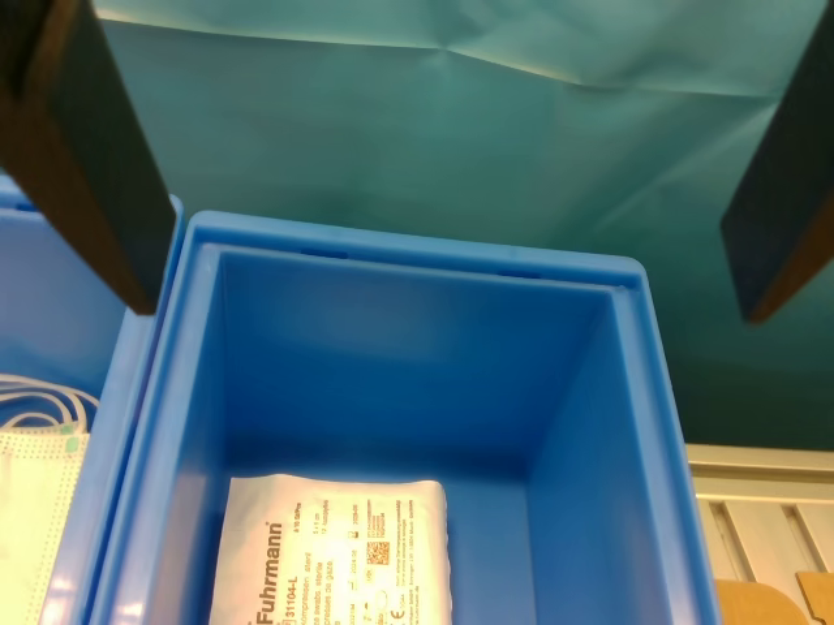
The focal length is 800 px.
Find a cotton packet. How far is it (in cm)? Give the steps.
Position in the image: (336, 554)
Edge pixels: (219, 549), (446, 549)
Apparent span = 446 - 219 = 227 px
Actual span: about 8.0 cm
Distance from the camera = focal length * actual span / apparent span = 800 * 8.0 / 227 = 28.2 cm
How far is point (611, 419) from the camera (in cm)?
26.0
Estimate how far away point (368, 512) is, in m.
0.30
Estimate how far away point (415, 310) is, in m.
0.27
